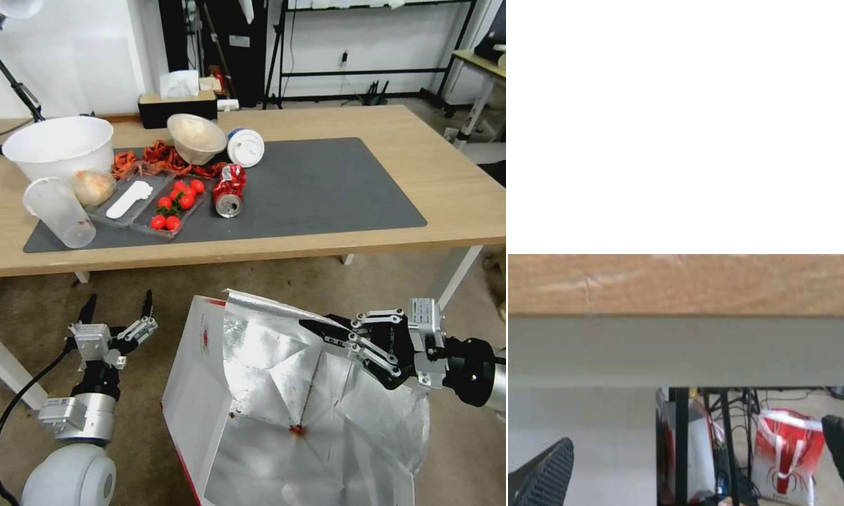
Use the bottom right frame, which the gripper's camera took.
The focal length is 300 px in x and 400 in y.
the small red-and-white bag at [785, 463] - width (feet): 0.9
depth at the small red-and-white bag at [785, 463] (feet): 4.2
